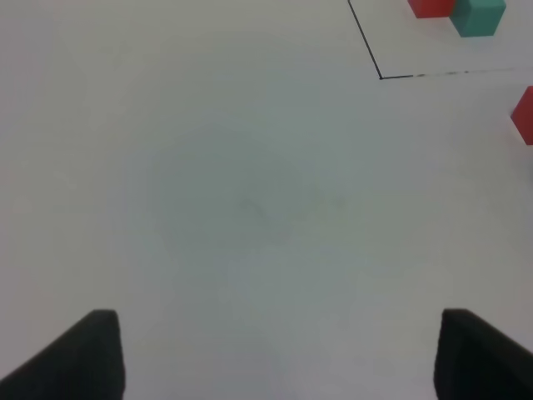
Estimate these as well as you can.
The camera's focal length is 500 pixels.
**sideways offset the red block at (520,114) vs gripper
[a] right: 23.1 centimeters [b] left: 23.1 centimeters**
[a]

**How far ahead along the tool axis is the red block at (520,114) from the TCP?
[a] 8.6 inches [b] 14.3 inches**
[b]

